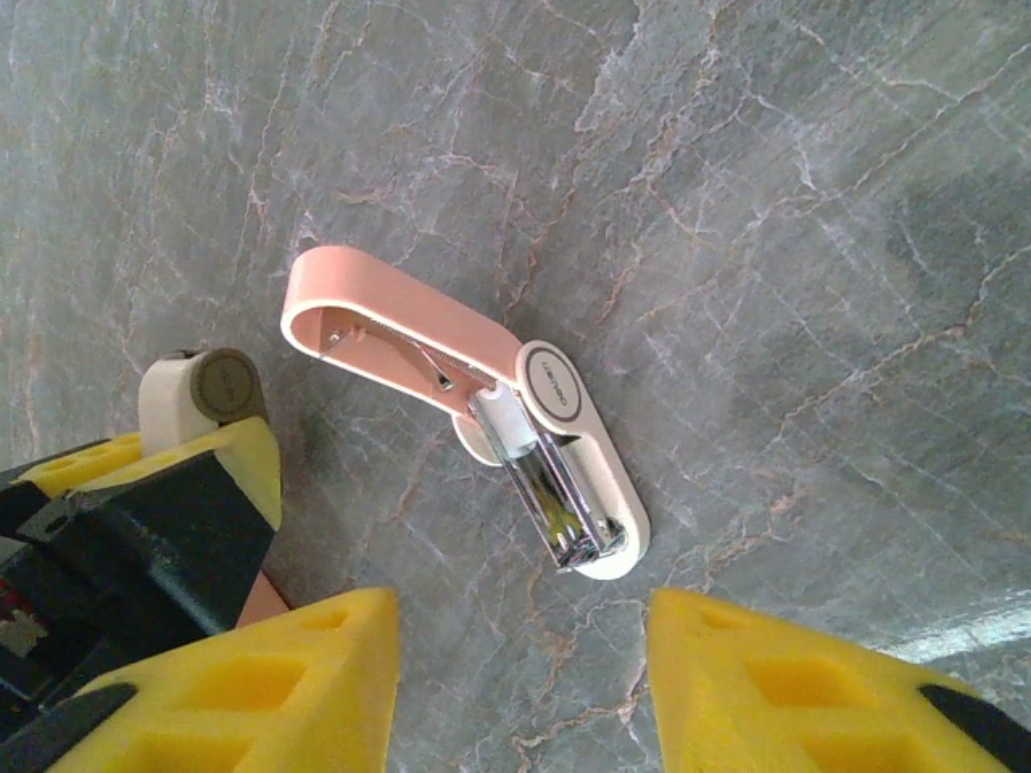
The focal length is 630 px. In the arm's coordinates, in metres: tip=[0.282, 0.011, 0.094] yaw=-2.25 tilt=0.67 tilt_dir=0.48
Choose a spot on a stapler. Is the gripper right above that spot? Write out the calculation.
Stapler: at (485, 403)
Going straight down, the gripper lands at: (712, 469)
Offset right in the picture ≈ -0.053 m
Offset up in the picture ≈ 0.014 m
Picture right, in the arm's axes = (cos(yaw), sin(yaw)) = (cos(-2.25), sin(-2.25)) = (-0.628, -0.778)
Picture up, in the arm's axes = (-sin(yaw), cos(yaw)) = (0.778, -0.628)
Move = offset right × picture right + offset up × picture up = -0.053 × (-0.628, -0.778) + 0.014 × (0.778, -0.628) = (0.044, 0.032) m
Goal = tip + move = (0.282, 0.011) + (0.044, 0.032) = (0.326, 0.043) m
Length of the move = √(0.044² + 0.032²) = 0.054 m
Lined up (within 0.02 m)? 0.054 ≥ 0.02, so no
